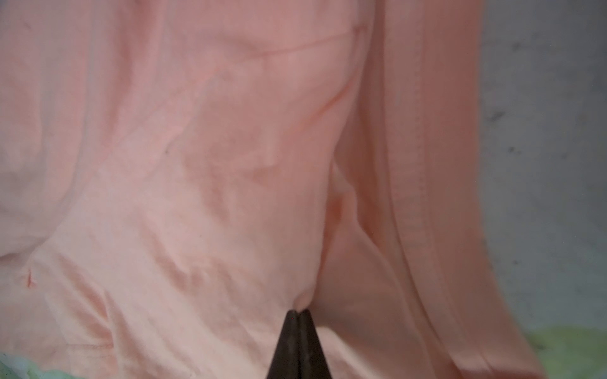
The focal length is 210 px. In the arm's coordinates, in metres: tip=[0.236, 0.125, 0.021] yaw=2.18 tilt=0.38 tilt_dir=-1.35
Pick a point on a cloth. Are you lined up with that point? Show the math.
Cloth: pixel (239, 149)
Spot straight below the gripper: (295, 321)
Gap right in the image ~ -0.020 m
Gap up in the image ~ 0.070 m
Image right, in the arm's axes = (cos(yaw), sin(yaw)) = (cos(2.18), sin(2.18)) = (-0.572, 0.820)
Image up, in the arm's axes = (-sin(yaw), cos(yaw)) = (-0.820, -0.572)
Move = gap right * image right + gap up * image up = -0.020 * (-0.572, 0.820) + 0.070 * (-0.820, -0.572) = (-0.046, -0.056) m
New position = tip + move = (0.236, 0.125) + (-0.046, -0.056) = (0.190, 0.069) m
Length of the move = sqrt((-0.046)**2 + (-0.056)**2) = 0.072 m
Lined up (within 0.02 m)? 0.072 >= 0.02, so no
